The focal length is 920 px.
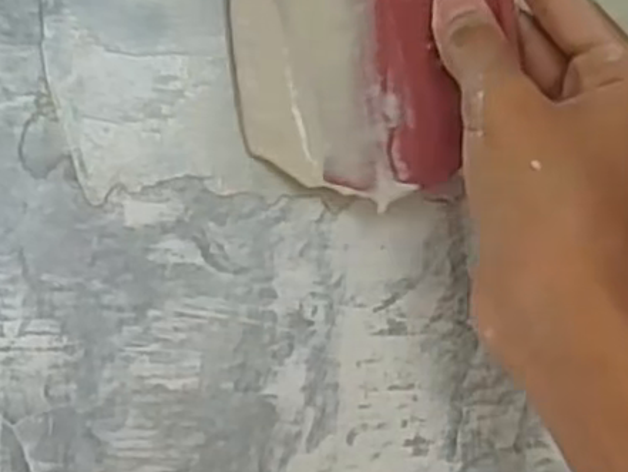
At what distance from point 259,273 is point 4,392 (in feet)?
0.29

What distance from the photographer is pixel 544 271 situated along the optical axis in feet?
0.79

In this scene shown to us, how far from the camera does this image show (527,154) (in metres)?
0.25

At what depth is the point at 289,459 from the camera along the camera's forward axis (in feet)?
1.03

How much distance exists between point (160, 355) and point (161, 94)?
87 mm

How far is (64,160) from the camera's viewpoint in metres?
0.30

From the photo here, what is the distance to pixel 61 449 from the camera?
0.974ft

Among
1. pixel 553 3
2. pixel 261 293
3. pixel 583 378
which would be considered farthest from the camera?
pixel 261 293

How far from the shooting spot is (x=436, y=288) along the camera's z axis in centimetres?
33.1

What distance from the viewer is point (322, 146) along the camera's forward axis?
0.31 meters

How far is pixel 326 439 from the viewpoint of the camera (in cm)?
31.7

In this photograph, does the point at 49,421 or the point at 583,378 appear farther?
the point at 49,421

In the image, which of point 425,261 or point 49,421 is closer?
point 49,421

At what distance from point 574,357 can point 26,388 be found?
0.557 feet

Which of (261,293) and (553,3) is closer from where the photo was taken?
(553,3)

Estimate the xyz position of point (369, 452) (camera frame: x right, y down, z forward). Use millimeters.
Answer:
(19, 75, 320)

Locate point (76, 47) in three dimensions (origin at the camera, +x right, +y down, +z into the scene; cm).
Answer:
(-7.8, -6.2, 30.8)

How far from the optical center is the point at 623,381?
0.751 feet

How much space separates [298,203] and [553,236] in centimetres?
10.7

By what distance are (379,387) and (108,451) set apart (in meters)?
0.09

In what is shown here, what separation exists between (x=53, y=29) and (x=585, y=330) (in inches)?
7.66

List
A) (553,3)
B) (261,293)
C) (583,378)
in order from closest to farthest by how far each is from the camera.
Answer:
(583,378) < (553,3) < (261,293)

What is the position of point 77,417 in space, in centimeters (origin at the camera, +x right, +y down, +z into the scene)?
(-7.5, 5.8, 29.8)
